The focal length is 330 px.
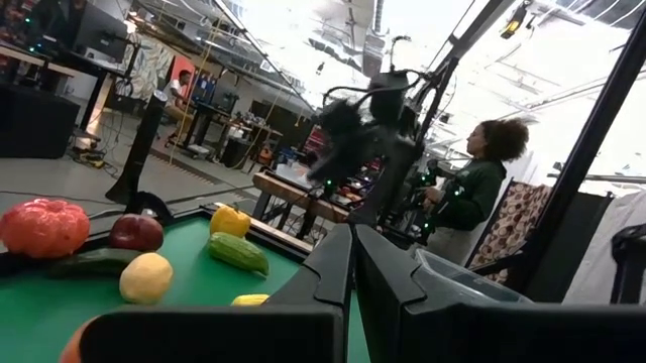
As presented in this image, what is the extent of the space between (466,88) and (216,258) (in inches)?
191.87

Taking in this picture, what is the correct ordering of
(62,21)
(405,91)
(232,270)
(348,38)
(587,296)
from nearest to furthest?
(405,91)
(232,270)
(587,296)
(62,21)
(348,38)

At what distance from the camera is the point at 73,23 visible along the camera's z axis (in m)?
2.952

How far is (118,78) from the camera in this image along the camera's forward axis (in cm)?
359.2

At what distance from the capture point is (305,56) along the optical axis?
214.88 inches

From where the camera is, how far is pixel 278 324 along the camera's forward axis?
0.035m

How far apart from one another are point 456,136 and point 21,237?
509.3 cm

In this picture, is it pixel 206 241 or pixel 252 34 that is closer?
pixel 206 241

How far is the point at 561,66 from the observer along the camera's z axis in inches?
139.74

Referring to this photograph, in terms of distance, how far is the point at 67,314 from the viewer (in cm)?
34.2

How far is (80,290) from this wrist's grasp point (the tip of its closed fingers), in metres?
0.419

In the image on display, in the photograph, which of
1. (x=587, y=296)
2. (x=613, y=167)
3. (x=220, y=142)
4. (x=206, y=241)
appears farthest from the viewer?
(x=220, y=142)

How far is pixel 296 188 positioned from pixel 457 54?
1986mm

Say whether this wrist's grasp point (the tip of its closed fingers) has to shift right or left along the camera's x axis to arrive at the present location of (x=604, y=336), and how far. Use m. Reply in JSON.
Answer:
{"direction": "right", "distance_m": 0.020}

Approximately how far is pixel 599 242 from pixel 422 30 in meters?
2.714

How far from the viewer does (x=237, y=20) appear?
203.91 inches

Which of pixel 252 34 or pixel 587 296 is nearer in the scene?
pixel 587 296

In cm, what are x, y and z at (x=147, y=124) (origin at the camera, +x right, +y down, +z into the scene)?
(-152.2, -51.5, 279.4)

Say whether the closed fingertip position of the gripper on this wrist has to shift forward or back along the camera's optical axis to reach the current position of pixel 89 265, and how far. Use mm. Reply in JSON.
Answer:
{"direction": "forward", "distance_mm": 294}

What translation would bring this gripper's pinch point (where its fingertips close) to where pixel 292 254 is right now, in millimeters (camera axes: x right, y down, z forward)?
(-87, 146, 659)

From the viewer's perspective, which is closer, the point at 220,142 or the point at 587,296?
the point at 587,296

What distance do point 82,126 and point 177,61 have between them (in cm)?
182.3

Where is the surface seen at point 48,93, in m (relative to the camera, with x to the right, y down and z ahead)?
(-2.620, -0.866, 3.072)

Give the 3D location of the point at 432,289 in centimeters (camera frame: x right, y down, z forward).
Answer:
(2.1, 2.1, 6.4)

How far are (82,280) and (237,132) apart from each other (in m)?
5.625

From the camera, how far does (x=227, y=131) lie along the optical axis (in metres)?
5.717

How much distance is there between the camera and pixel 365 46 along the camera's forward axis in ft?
15.617
